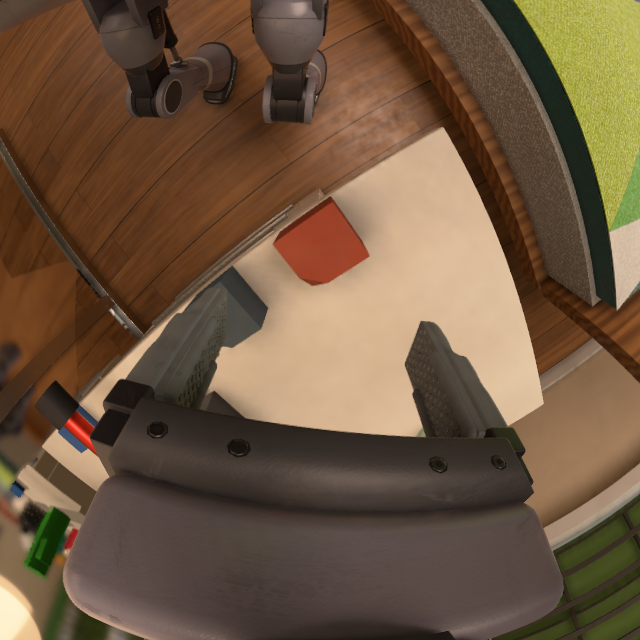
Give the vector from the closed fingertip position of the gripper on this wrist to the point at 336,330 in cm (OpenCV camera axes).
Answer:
(1.7, 0.7, 19.2)

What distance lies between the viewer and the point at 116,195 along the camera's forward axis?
989mm

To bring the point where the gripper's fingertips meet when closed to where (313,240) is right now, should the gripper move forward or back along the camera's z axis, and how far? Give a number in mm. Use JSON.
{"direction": "forward", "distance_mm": 94}

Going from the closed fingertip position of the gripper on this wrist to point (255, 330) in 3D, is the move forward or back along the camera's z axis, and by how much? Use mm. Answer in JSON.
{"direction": "forward", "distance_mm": 140}

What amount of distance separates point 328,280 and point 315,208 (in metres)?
0.066

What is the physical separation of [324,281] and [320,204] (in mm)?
71

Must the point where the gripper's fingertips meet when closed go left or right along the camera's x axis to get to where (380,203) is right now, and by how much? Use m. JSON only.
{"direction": "right", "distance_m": 0.057}

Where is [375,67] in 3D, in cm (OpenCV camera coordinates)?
(18.6, -84.7, 79.4)

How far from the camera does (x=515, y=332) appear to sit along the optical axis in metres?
0.347

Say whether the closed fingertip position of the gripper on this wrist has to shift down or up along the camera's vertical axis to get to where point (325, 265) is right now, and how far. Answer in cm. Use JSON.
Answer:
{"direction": "up", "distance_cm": 5.0}

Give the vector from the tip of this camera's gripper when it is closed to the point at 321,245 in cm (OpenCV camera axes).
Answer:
(0.0, -6.5, 9.6)

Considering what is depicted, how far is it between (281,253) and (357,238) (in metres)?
0.064

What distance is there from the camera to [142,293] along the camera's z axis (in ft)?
3.924

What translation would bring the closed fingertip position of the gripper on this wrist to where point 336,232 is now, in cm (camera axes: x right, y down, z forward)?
(1.2, -7.5, 9.1)

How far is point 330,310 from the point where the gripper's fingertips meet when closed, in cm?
18.1

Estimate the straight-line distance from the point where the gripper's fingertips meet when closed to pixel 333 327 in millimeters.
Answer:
191

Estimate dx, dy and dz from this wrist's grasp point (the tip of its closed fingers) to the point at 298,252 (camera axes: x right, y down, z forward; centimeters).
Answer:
(-1.9, -6.0, 9.9)

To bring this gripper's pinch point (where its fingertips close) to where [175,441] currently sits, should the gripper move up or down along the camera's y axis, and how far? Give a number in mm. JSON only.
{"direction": "down", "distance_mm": 20}

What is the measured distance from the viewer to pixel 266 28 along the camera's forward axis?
12.60 inches

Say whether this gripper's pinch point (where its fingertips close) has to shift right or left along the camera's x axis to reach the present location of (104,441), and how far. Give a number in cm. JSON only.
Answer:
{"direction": "left", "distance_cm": 5.3}
